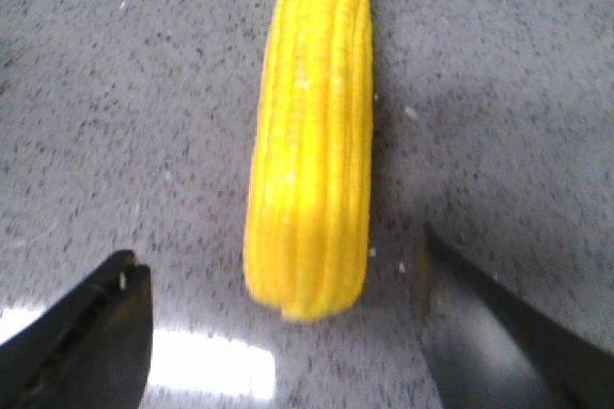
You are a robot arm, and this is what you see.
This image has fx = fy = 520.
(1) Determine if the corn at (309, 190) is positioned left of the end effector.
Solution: no
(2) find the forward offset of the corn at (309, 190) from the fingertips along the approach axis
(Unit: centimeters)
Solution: About 8.2 centimeters along the axis.
